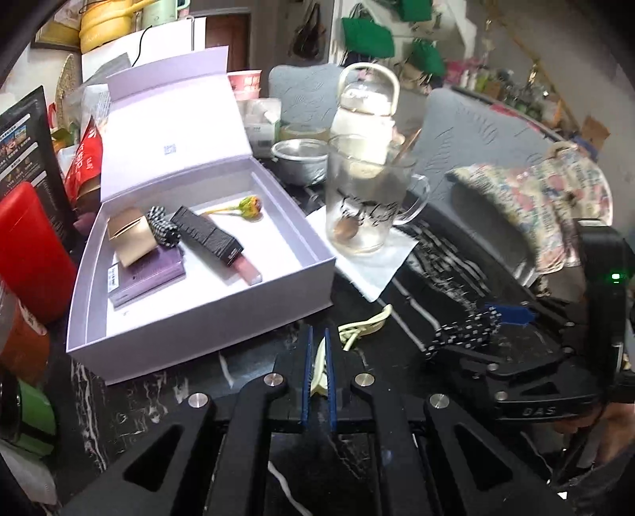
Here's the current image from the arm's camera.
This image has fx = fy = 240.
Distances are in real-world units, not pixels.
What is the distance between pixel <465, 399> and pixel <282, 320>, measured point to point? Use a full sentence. Pixel <465, 399> and pixel <282, 320> sit about 169 millimetres from each other.
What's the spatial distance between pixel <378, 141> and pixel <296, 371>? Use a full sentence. As the crow flies, pixel <378, 141> to pixel <296, 371> is 240 millimetres.
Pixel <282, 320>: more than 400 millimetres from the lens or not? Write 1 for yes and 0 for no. 0
